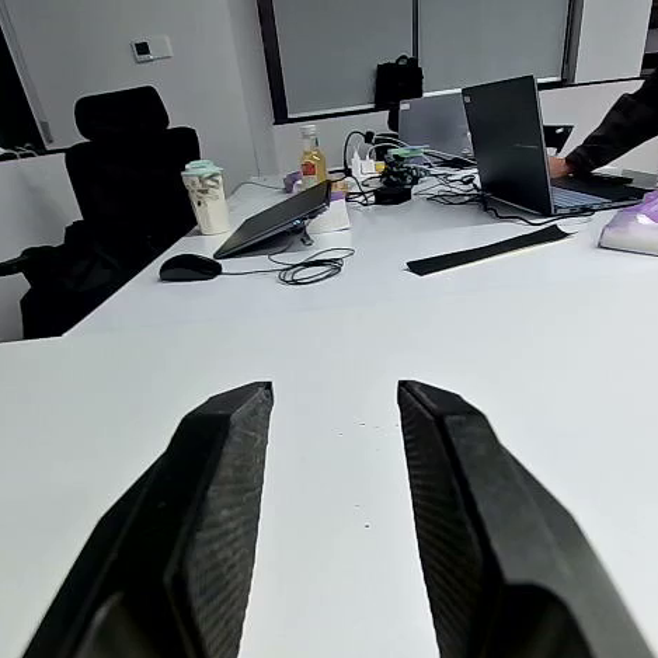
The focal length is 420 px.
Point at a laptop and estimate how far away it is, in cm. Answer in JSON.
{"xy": [502, 160], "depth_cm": 82.6}
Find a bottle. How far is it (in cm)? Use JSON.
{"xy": [313, 164], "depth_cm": 100.6}
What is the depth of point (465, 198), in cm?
101.5
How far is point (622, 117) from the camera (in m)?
0.94
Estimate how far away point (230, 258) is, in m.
0.77
